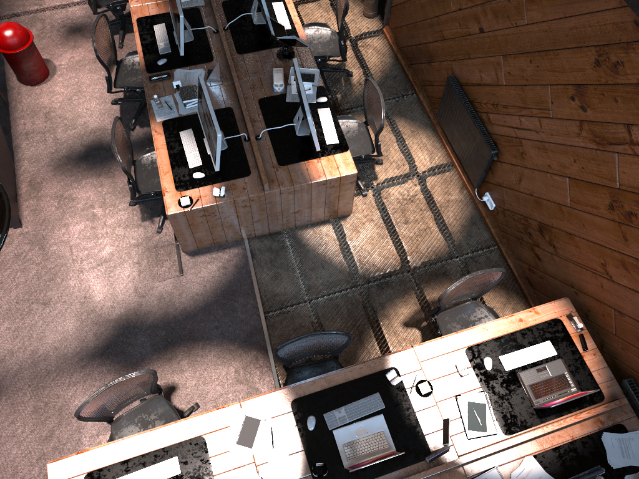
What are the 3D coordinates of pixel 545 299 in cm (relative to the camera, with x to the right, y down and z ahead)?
(206, 54, 506)

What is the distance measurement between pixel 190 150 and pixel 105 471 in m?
2.76

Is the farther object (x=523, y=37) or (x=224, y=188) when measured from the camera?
(x=224, y=188)

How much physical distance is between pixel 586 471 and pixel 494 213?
8.43ft

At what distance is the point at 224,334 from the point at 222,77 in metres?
2.55

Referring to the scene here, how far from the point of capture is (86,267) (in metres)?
5.34

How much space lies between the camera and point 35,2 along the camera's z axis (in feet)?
23.3

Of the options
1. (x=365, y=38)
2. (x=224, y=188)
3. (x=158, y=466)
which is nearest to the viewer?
(x=158, y=466)

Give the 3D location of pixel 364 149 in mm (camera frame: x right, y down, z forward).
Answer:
(451, -898, 5514)

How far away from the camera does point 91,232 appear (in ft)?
18.1

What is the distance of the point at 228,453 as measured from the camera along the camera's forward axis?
388cm

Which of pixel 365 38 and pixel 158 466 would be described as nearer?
pixel 158 466

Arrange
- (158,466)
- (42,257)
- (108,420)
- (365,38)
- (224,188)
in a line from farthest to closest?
(365,38)
(42,257)
(224,188)
(108,420)
(158,466)

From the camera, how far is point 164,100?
17.7ft

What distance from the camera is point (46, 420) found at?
184 inches

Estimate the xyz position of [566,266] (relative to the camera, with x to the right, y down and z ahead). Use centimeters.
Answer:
(205, 22, 460)

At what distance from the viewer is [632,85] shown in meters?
3.42

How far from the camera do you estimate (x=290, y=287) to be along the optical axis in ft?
17.4

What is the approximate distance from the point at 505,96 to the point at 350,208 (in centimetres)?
177

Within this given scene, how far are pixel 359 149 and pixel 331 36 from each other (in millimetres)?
1626

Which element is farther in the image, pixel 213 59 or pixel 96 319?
pixel 213 59

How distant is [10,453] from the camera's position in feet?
14.8

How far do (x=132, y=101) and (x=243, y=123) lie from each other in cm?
176
